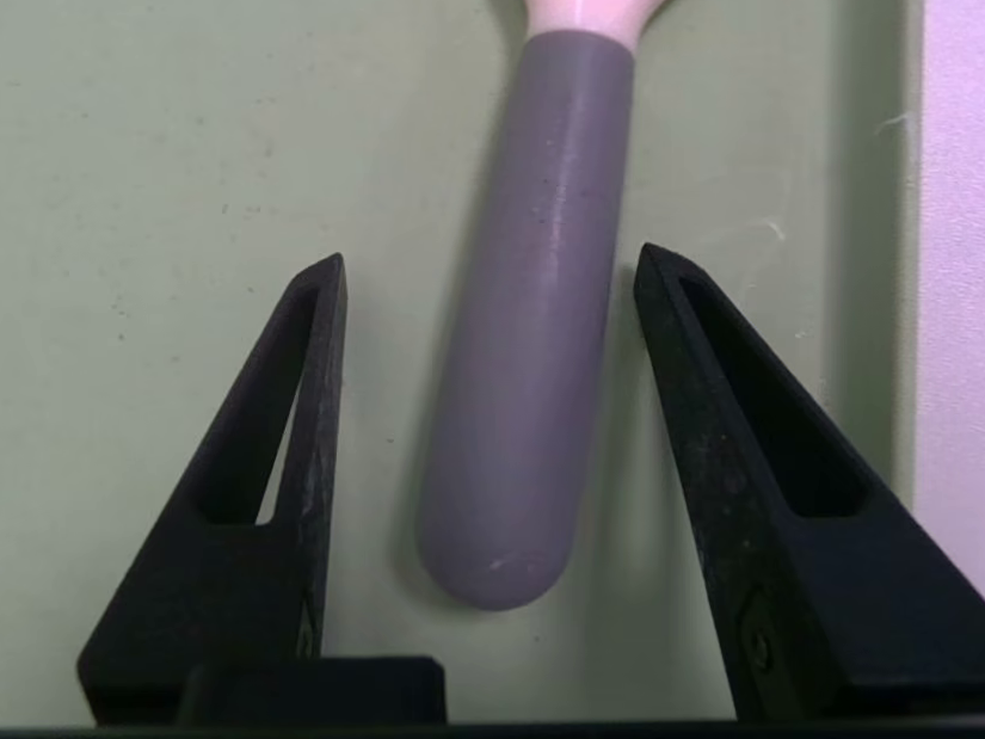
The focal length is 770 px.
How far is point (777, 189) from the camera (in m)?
0.143
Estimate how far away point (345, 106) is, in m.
0.154
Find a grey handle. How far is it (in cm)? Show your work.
Location: (504, 480)
Endpoints: (478, 607), (589, 34)
Apparent size = sqrt((589 - 478)**2 + (607 - 34)**2) = 584 px
True size ~ 8.9 cm
Depth = focal length * true size / apparent size = 770 * 8.9 / 584 = 11.7 cm
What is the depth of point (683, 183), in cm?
14.4
